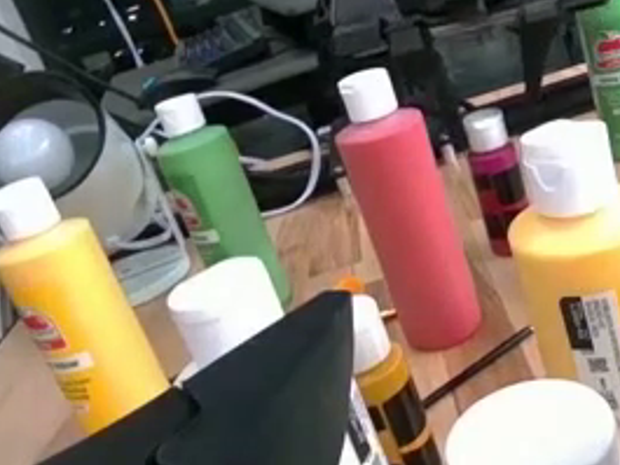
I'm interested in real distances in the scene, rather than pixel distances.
the spot at 235,288 ↔ the spot at 419,344 distance - 254 millimeters.
the spot at 366,372 depth from viewpoint - 297 millimeters.
camera depth of the spot at 235,288 - 209 millimeters.
lens-to-spot at 115,384 distance - 435 millimeters.
depth of the spot at 422,211 - 410 millimeters.
the spot at 419,344 camera range - 443 millimeters.
which nearer the spot at 178,316 vs the spot at 377,113 - The spot at 178,316.
